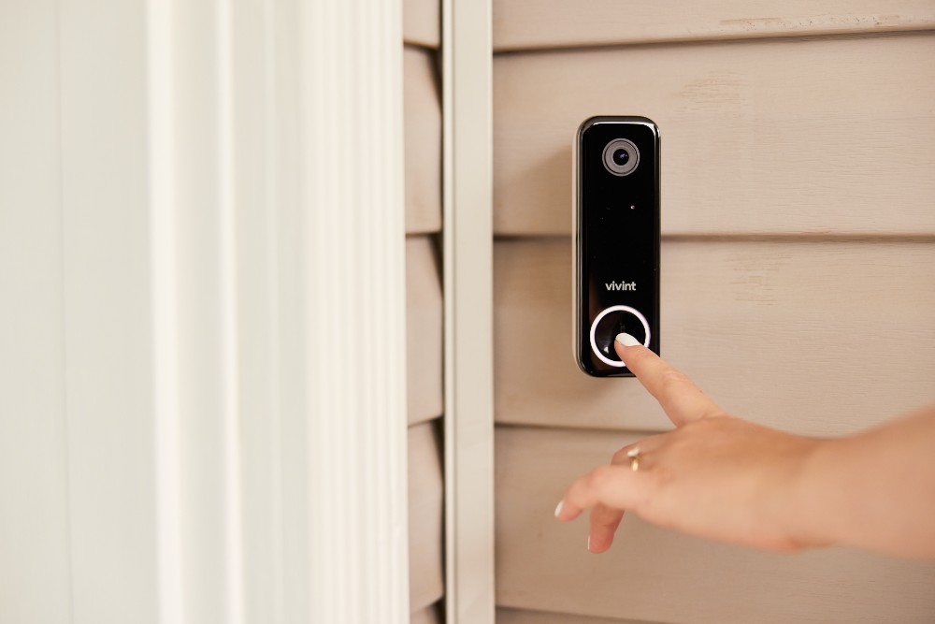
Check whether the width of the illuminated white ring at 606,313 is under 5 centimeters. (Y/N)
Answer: Y
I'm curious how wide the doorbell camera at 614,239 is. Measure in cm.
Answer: My estimate is 4.1 centimeters.
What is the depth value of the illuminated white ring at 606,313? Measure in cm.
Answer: Around 62.0 centimeters.
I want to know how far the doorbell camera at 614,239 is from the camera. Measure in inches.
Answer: Roughly 24.3 inches.
